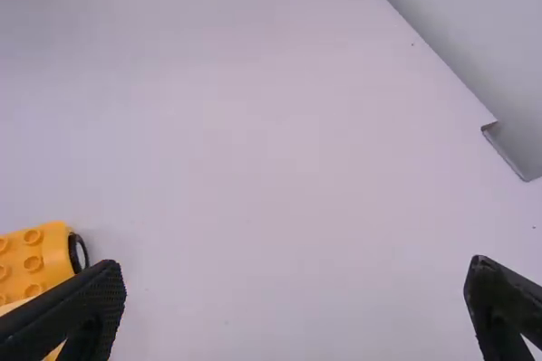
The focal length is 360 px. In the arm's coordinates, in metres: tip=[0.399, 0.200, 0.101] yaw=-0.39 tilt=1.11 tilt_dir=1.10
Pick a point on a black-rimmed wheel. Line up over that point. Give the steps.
Black-rimmed wheel: at (78, 253)
Going straight down, the gripper lands at: (255, 351)
Offset right in the picture: about -0.111 m
Offset up in the picture: about 0.049 m
Picture right, in the arm's axes = (cos(yaw), sin(yaw)) = (cos(-0.39), sin(-0.39)) = (0.925, -0.380)
Picture up, in the arm's axes = (-sin(yaw), cos(yaw)) = (0.380, 0.925)
Move = offset right * picture right + offset up * picture up = -0.111 * (0.925, -0.380) + 0.049 * (0.380, 0.925) = (-0.084, 0.088) m
Goal = tip + move = (0.399, 0.200) + (-0.084, 0.088) = (0.315, 0.288) m
Distance to move = sqrt((-0.084)^2 + 0.088^2) = 0.122 m
Already lined up (within 0.02 m)? 0.122 >= 0.02, so no
